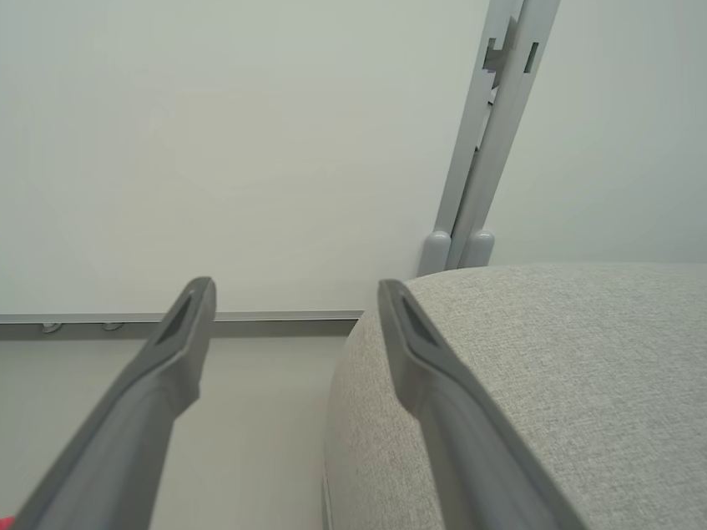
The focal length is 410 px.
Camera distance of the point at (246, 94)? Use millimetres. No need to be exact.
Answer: 489 mm from the camera.
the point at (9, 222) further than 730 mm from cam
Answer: no
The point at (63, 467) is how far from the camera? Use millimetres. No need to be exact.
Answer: About 54 mm from the camera.
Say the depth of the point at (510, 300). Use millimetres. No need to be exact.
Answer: The depth is 337 mm.
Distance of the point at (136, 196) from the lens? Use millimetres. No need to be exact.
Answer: About 531 mm from the camera.
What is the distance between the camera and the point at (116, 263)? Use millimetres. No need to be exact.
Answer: Estimated at 583 mm.
